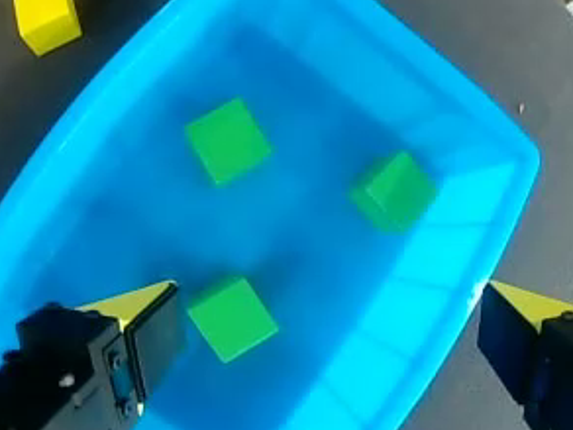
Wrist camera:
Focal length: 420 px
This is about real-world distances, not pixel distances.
What is the direct line distance between the spot at (422, 332) and the spot at (475, 112)? Tell me briefly.
3.9 in
What's the distance to the spot at (558, 195) from the camera position? Tell me briefly.
The depth is 9.7 in.
Camera-wise, the spot at (387, 110) or the spot at (489, 114), which is closer? Tell me briefly.
The spot at (489, 114) is in front.
depth of the spot at (210, 301)
Tell me briefly.
6.7 in from the camera.
Tell me how far into the scene the spot at (475, 112) sits, measured from the camera. Tell me briefly.
6.5 in from the camera.
the depth at the spot at (442, 75)? Tell me briefly.
The spot at (442, 75) sits about 6.4 in away.
Please tell me the depth of the spot at (422, 332) as seen from the camera. Tell me briefly.
Somewhere near 6.3 in.
